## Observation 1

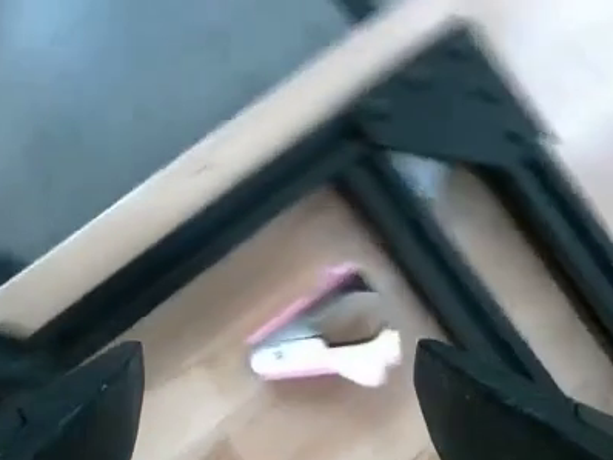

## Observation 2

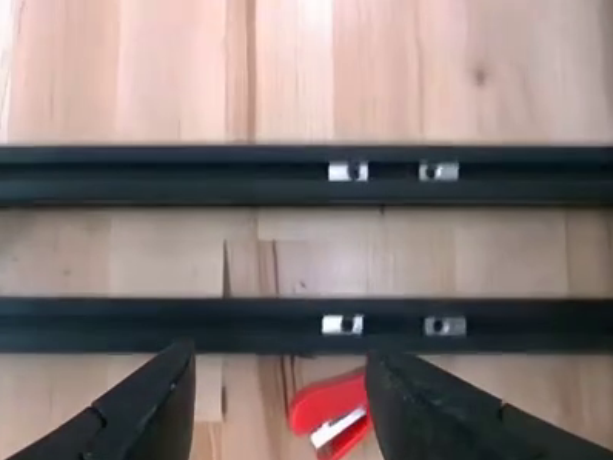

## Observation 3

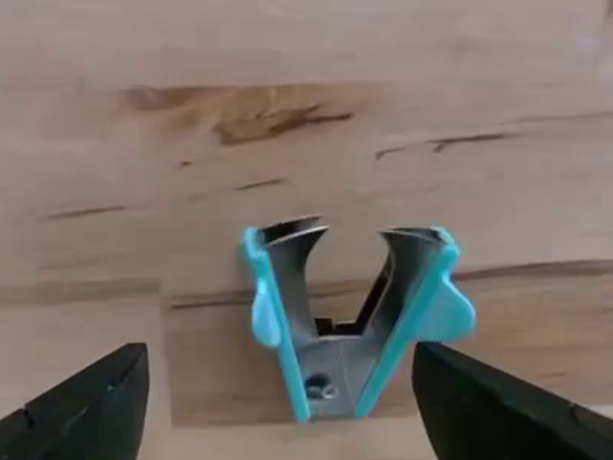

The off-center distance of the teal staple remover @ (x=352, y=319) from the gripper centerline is 2 cm to the right.
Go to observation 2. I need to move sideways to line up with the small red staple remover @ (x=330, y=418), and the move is 2 cm to the right.
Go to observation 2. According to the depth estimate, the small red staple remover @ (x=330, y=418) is 17 cm from the camera.
